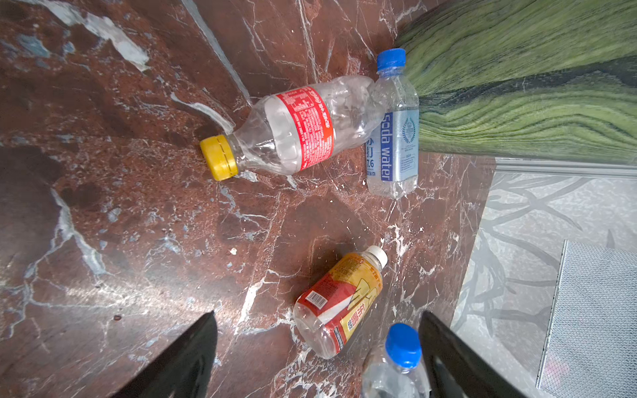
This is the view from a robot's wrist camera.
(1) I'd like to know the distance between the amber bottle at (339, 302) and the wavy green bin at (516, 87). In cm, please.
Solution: ~26.2cm.
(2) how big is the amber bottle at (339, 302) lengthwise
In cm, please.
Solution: ~13.6cm.
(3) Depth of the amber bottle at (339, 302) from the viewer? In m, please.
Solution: ~0.229m.
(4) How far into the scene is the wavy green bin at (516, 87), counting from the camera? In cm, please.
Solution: ~21.4cm.
